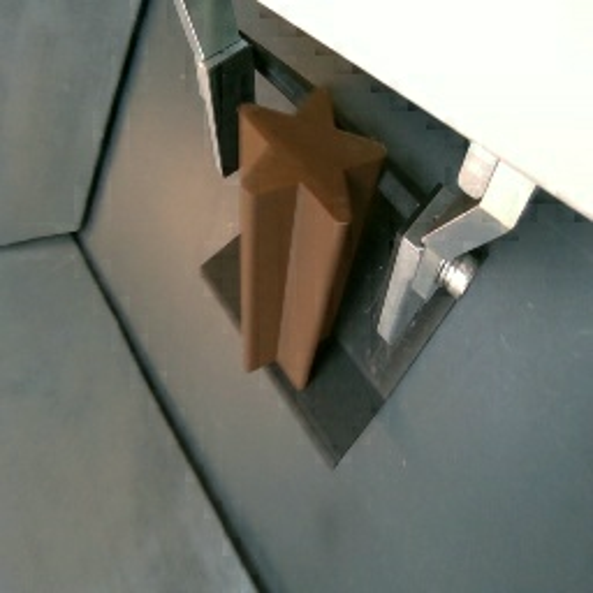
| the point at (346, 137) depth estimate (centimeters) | 13.1 |
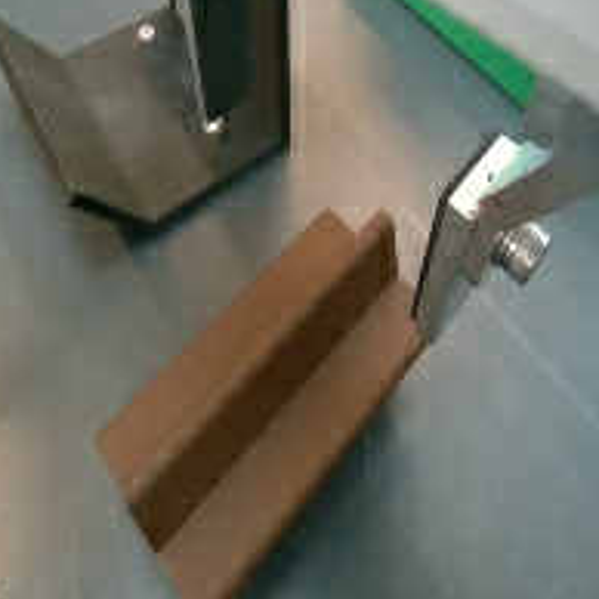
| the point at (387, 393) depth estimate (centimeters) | 14.9 |
